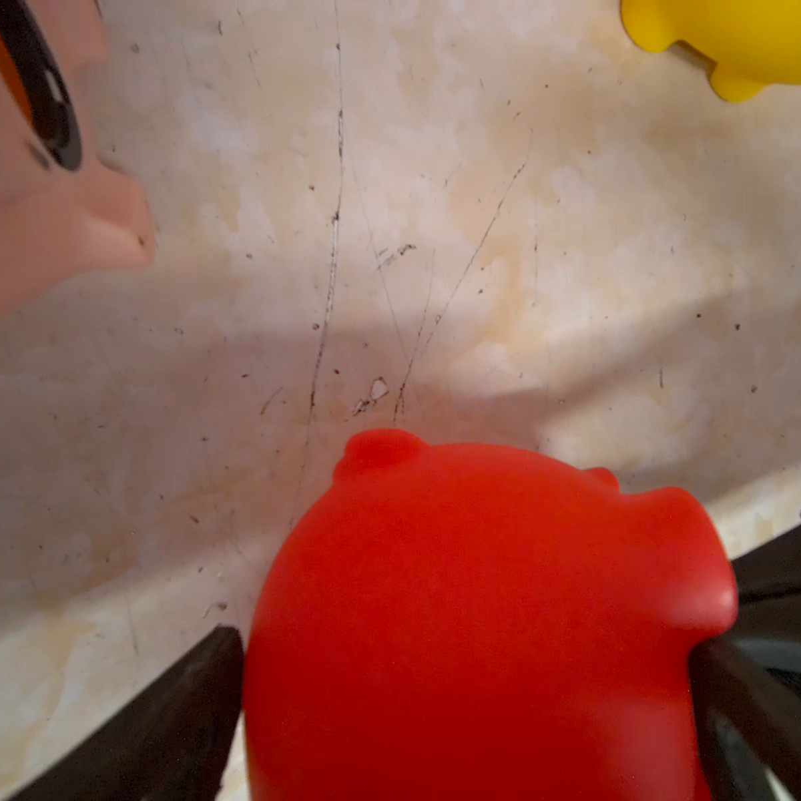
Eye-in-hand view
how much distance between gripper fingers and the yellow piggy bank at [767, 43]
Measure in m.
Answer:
0.21
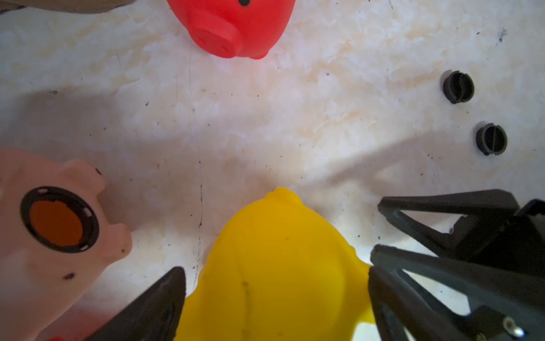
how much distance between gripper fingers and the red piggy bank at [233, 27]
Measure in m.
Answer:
0.15
